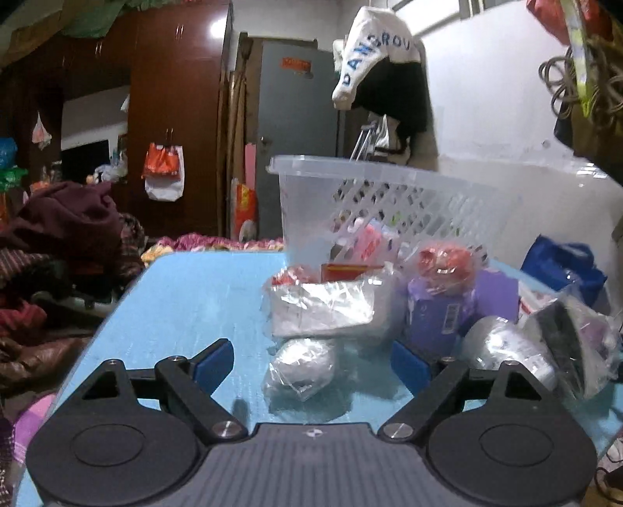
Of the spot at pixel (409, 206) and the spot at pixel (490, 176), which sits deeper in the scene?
the spot at pixel (490, 176)
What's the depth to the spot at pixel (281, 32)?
217.4 cm
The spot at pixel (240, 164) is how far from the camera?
247.9 cm
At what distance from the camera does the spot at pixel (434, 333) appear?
19.6 cm
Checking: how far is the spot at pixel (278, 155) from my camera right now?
251.0 cm
